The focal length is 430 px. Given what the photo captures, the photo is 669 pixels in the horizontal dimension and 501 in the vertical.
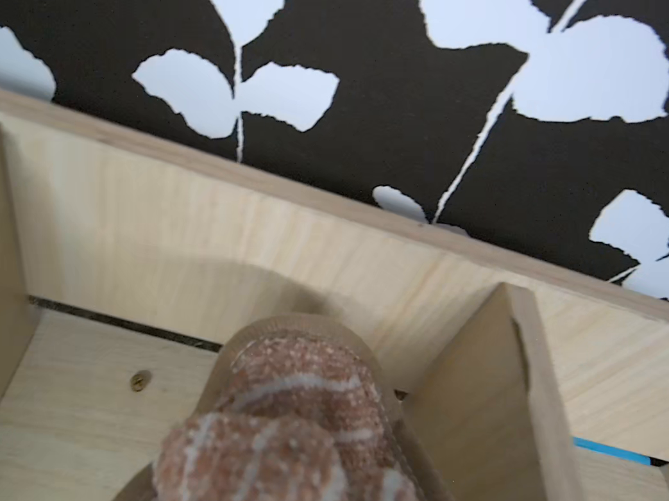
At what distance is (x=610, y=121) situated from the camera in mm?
323

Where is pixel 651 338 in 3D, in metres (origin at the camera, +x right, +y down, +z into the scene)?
(0.116, 0.032, 0.177)

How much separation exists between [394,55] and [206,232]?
210 mm

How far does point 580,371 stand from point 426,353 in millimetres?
62

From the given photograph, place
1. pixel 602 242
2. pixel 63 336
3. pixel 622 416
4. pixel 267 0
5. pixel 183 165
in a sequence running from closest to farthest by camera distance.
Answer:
pixel 183 165
pixel 63 336
pixel 622 416
pixel 267 0
pixel 602 242

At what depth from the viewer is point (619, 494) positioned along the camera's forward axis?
0.261 metres

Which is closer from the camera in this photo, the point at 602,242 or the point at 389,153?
the point at 389,153

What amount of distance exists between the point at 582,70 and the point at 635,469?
9.01 inches

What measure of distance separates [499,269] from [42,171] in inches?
6.02

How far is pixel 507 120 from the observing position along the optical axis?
32.6cm

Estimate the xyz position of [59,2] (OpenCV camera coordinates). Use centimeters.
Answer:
(-20.0, -16.7, 30.1)

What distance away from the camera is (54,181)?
0.419ft

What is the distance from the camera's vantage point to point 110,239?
145mm

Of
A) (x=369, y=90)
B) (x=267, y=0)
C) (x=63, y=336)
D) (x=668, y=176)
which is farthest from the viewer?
(x=668, y=176)

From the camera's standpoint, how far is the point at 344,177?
37.4 centimetres

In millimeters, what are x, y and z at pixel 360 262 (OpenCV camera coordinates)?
(8, 5, 155)

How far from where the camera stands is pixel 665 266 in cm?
40.5

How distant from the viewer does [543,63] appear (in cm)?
30.0

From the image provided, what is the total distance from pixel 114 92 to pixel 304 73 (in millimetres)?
160

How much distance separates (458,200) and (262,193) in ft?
0.895

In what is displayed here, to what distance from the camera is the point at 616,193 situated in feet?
1.178

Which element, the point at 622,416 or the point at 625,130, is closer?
the point at 622,416
